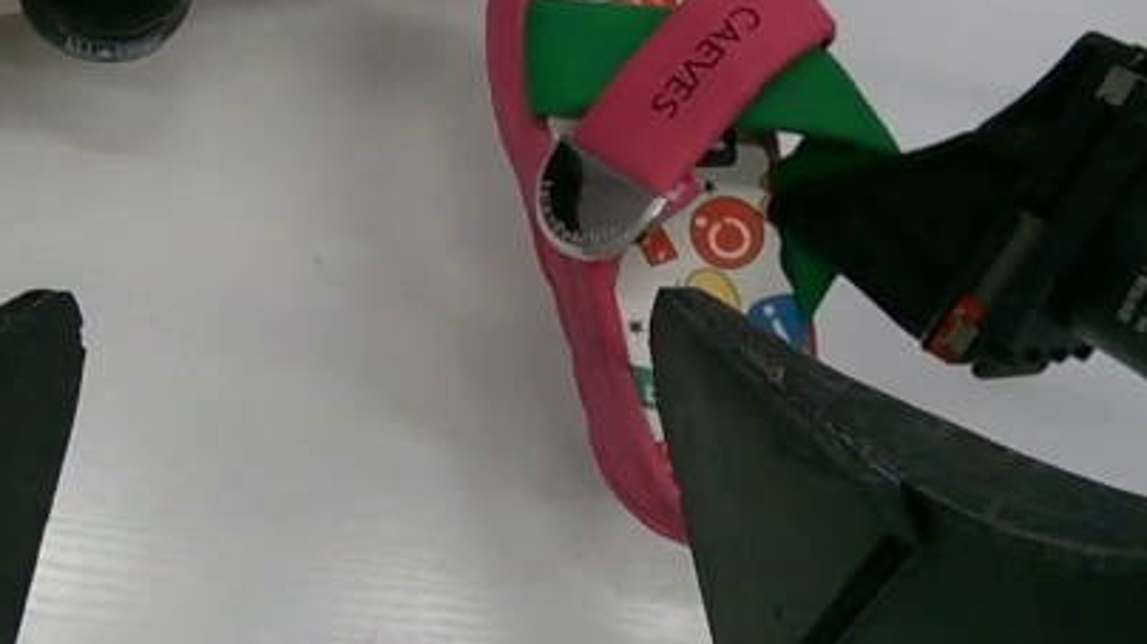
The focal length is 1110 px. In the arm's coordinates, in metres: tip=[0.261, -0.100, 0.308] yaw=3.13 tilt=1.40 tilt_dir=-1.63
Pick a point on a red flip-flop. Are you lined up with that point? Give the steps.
Red flip-flop: at (699, 60)
Going straight down, the gripper lands at: (152, 615)
Gap right in the picture ≈ 0.141 m
Gap up in the picture ≈ 0.152 m
Picture right, in the arm's axes = (cos(yaw), sin(yaw)) = (cos(3.13), sin(3.13)) = (-1.000, 0.012)
Picture up, in the arm's axes = (-sin(yaw), cos(yaw)) = (-0.012, -1.000)
Move = gap right × picture right + gap up × picture up = 0.141 × (-1.000, 0.012) + 0.152 × (-0.012, -1.000) = (-0.143, -0.150) m
New position = tip + move = (0.261, -0.100) + (-0.143, -0.150) = (0.118, -0.250) m
Distance to move = √((-0.143)² + (-0.150)²) = 0.207 m
Lined up (within 0.02 m)? 0.207 ≥ 0.02, so no
